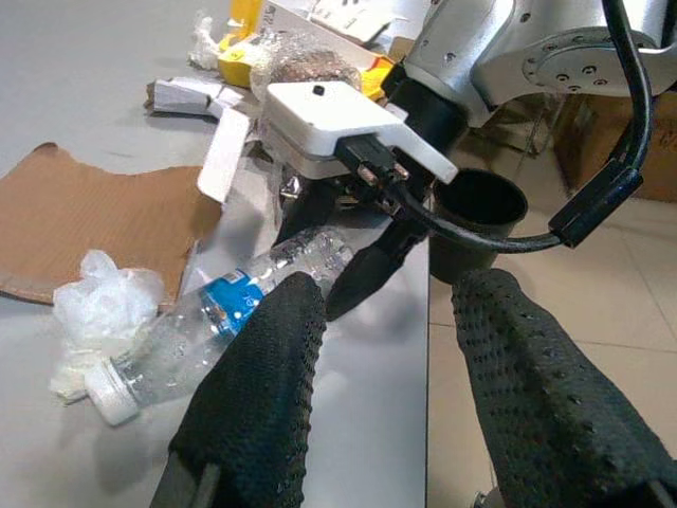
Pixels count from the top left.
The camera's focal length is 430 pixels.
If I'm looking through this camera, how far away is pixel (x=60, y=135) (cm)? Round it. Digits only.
39
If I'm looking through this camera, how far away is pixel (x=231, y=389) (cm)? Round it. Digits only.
6
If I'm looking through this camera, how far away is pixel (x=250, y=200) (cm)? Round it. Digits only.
33
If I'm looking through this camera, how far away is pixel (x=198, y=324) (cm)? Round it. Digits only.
22
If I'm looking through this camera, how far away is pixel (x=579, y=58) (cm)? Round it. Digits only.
19
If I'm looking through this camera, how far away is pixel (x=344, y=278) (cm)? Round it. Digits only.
24
